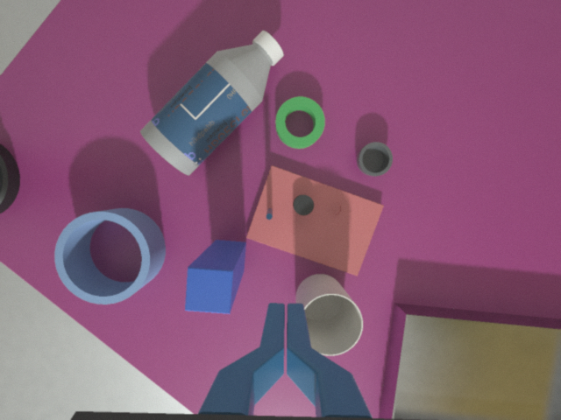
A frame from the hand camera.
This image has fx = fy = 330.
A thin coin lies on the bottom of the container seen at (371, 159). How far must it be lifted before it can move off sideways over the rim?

0.016 meters

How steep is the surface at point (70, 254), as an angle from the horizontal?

90 degrees

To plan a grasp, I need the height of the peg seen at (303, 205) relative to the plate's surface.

0.012 meters

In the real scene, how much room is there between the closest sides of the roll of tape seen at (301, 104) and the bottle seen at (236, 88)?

0.019 meters

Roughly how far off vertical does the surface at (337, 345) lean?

1 degree

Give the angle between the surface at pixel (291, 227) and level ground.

0 degrees

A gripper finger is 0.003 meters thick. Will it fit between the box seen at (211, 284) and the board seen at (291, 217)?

yep

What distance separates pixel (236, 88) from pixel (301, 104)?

0.075 meters

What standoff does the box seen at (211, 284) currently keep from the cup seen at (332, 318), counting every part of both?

0.062 meters

